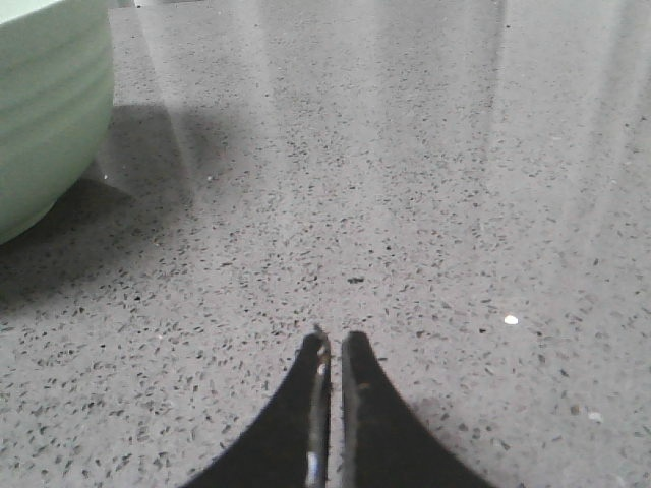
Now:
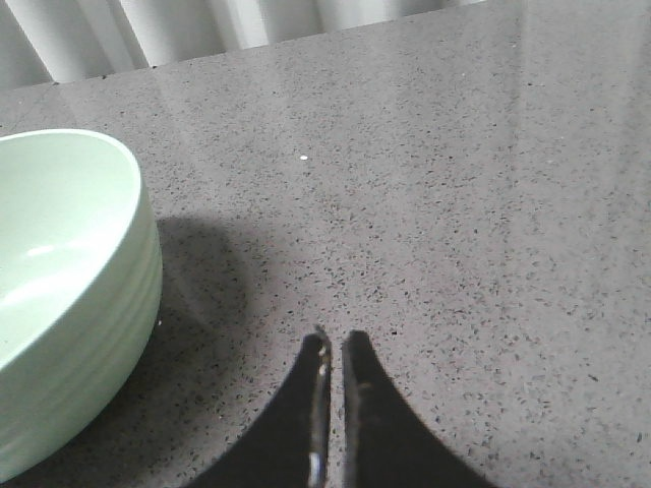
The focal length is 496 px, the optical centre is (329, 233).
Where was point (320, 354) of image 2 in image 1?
on the gripper
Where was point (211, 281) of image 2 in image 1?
[166, 148]
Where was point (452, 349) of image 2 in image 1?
[409, 199]
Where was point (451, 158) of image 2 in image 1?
[426, 71]
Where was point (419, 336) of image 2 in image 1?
[377, 190]
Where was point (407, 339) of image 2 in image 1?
[364, 191]
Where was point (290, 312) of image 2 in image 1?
[246, 171]
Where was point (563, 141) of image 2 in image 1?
[536, 63]
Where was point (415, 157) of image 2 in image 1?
[391, 70]
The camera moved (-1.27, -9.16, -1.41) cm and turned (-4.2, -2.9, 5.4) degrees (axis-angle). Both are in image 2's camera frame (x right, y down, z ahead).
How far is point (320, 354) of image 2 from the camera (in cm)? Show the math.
Same point in image 1: it moves with the camera, so can't triangulate
Depth by eye ≈ 10.0 cm
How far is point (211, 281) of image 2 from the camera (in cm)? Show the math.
Same point in image 1: (166, 148)
Lens distortion: small
Corrected for the turn = (166, 148) rotated by (4.2, 2.9, -5.4) degrees = (182, 126)
Shift in y = 126 - 281 = -155 px
Pixels from centre = 126 - 233 = -107 px
Depth = (focal length * move down - pixels from centre * move ahead) / shift = (496 * (-9.16) - (-107) * (-1.41)) / (-155) = (-4543.36 - 150.87) / (-155) = -4694.23 / (-155) = 30.3 cm
